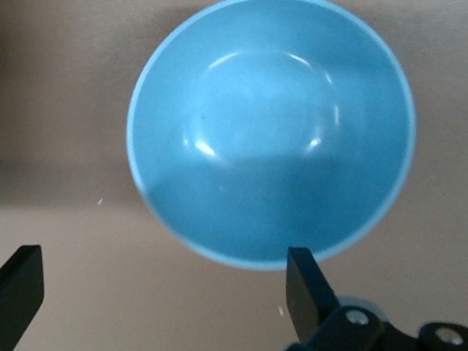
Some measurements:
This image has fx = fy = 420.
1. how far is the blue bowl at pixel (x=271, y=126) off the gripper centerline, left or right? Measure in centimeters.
6 cm to the right
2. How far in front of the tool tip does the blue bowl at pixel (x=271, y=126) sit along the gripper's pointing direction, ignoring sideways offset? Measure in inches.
about 3 in
